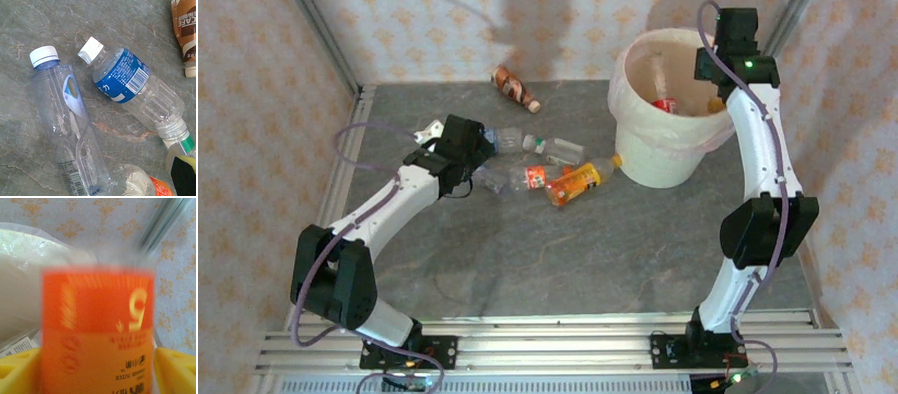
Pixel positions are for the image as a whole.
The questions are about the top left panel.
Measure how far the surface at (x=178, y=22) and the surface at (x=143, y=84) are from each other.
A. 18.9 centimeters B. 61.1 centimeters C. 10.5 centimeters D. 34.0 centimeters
A
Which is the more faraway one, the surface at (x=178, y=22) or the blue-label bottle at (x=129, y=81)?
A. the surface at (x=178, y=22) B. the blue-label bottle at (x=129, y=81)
A
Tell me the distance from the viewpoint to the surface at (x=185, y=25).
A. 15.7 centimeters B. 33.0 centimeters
B
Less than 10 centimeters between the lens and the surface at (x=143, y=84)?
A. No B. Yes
A
